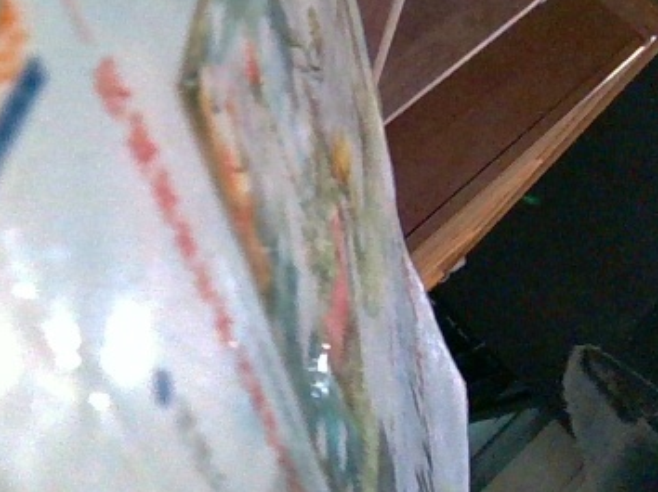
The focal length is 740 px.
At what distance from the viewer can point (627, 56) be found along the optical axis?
1.00 m

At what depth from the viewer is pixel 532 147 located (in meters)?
0.97

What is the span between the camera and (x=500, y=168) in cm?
94.5

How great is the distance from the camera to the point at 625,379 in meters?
0.10

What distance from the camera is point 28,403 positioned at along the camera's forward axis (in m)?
0.06

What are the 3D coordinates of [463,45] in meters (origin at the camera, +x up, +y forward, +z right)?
(0.224, 0.838, 0.148)

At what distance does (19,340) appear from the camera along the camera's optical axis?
0.06m

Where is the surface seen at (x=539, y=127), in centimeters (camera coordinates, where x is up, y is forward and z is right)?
(15.1, 96.3, 26.4)

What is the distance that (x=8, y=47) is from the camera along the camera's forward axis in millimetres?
65

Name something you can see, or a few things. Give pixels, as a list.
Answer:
- paperback [84, 223]

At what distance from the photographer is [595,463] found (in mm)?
100
